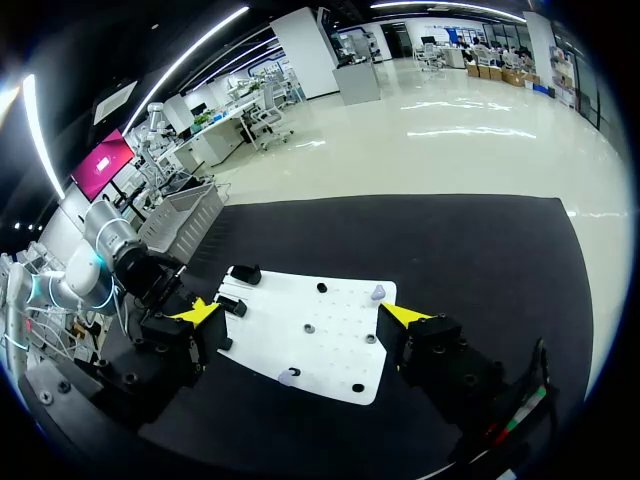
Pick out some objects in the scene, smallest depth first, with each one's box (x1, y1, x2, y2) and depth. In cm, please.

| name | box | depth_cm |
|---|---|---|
| white perforated board | [218, 268, 397, 405] | 25.1 |
| gray plastic crate | [138, 184, 223, 264] | 65.1 |
| white office chair | [251, 84, 294, 150] | 281.2 |
| white desk | [156, 97, 260, 172] | 333.9 |

